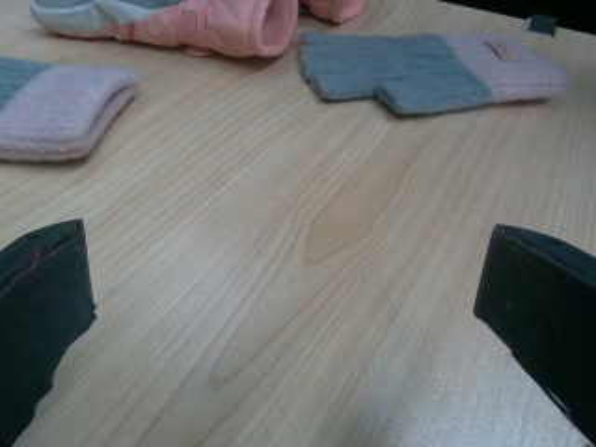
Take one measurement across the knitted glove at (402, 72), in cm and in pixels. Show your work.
Real span ≈ 16.3 cm
Opposite edges: (302, 71), (563, 75)
Span in pixels = √((563 - 302)² + (75 - 71)²) = 261 px
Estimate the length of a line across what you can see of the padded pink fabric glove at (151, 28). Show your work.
Real span ≈ 18.1 cm
Opposite edges: (47, 28), (295, 28)
Span in pixels = 295 - 47 = 248 px
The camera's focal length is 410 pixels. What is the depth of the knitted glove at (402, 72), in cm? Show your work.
Depth = focal length · real span / span in pixels = 410 · 16.3 / 261 = 25.6 cm
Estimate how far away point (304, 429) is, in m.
0.115
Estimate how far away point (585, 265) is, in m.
0.067
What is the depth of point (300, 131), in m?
0.224
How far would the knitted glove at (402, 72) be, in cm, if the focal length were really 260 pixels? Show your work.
Depth = focal length · real span / span in pixels = 260 · 16.3 / 261 = 16.2 cm
